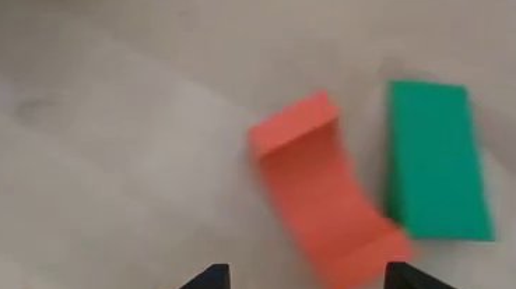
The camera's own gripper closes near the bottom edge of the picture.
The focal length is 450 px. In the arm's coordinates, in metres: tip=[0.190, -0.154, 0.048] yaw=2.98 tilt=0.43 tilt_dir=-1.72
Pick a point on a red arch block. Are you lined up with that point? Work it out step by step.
Red arch block: at (329, 211)
Going straight down, the gripper lands at: (290, 267)
Gap right in the picture ≈ 0.011 m
Gap up in the picture ≈ 0.019 m
Picture right, in the arm's axes = (cos(yaw), sin(yaw)) = (cos(2.98), sin(2.98)) = (-0.987, 0.161)
Picture up, in the arm's axes = (-sin(yaw), cos(yaw)) = (-0.161, -0.987)
Move = gap right * picture right + gap up * picture up = 0.011 * (-0.987, 0.161) + 0.019 * (-0.161, -0.987) = (-0.014, -0.017) m
Goal = tip + move = (0.190, -0.154) + (-0.014, -0.017) = (0.176, -0.171) m
Distance to move = sqrt((-0.014)^2 + (-0.017)^2) = 0.022 m
Lined up (within 0.02 m)? 0.022 >= 0.02, so no
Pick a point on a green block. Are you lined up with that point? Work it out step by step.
Green block: at (436, 159)
Going straight down, the gripper lands at: (290, 267)
Gap right in the picture ≈ 0.050 m
Gap up in the picture ≈ 0.037 m
Picture right, in the arm's axes = (cos(yaw), sin(yaw)) = (cos(2.98), sin(2.98)) = (-0.987, 0.161)
Picture up, in the arm's axes = (-sin(yaw), cos(yaw)) = (-0.161, -0.987)
Move = gap right * picture right + gap up * picture up = 0.050 * (-0.987, 0.161) + 0.037 * (-0.161, -0.987) = (-0.055, -0.028) m
Goal = tip + move = (0.190, -0.154) + (-0.055, -0.028) = (0.135, -0.182) m
Distance to move = sqrt((-0.055)^2 + (-0.028)^2) = 0.062 m
Lined up (within 0.02 m)? 0.062 >= 0.02, so no
